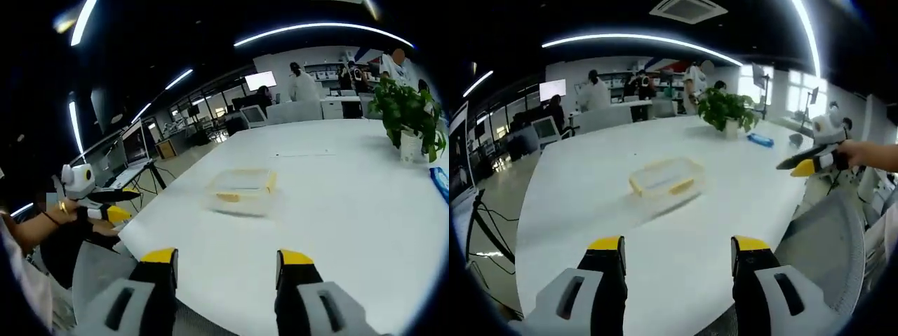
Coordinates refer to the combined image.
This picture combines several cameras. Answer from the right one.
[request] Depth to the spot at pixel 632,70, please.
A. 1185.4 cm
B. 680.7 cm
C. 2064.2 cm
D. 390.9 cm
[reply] D
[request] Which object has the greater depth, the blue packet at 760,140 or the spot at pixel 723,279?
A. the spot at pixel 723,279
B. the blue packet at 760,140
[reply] B
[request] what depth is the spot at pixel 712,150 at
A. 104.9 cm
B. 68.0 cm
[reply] B
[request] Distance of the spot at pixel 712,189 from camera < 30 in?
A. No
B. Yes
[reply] B
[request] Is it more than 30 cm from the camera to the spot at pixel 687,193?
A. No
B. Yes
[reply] B
